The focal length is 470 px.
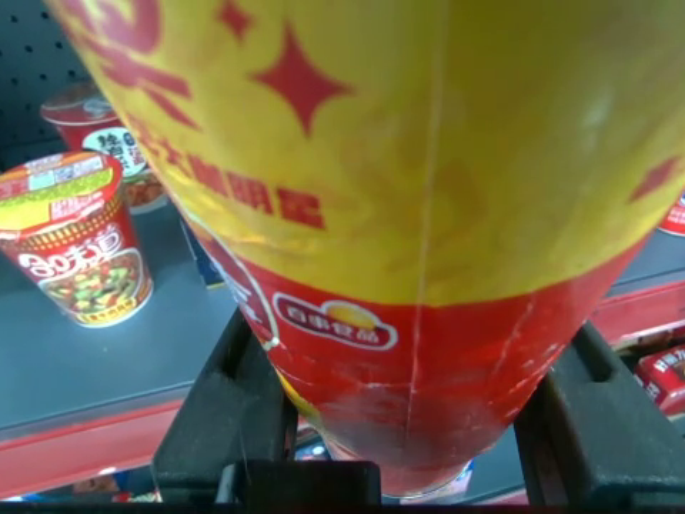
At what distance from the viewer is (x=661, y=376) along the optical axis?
0.624m

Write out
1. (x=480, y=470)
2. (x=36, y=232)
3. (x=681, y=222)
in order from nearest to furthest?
(x=36, y=232), (x=681, y=222), (x=480, y=470)

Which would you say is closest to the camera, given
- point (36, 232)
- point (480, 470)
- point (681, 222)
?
point (36, 232)

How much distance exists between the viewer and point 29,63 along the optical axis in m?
0.418

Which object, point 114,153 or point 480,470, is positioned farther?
point 480,470

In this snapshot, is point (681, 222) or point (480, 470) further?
point (480, 470)

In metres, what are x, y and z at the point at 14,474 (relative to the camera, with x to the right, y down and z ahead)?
(-0.214, 0.142, 0.308)

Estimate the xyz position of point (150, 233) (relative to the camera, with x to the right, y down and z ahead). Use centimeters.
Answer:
(-17.4, -2.1, 43.1)

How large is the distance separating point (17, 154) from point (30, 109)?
0.159ft

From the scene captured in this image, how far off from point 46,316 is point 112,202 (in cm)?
13.3

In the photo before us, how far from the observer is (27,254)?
0.290 m

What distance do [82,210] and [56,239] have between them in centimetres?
2.2

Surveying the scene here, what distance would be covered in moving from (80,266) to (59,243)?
0.024 m

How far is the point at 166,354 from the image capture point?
332mm

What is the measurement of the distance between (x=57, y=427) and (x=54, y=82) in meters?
0.309

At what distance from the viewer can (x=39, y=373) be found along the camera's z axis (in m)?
0.328

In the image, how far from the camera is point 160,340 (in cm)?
34.1

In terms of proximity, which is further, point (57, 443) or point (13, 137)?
point (13, 137)

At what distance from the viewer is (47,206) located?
0.963 ft

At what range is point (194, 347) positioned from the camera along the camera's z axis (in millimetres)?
334

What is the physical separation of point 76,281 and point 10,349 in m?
0.089

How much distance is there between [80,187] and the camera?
0.306m

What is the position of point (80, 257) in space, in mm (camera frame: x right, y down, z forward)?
(-167, 1, 303)
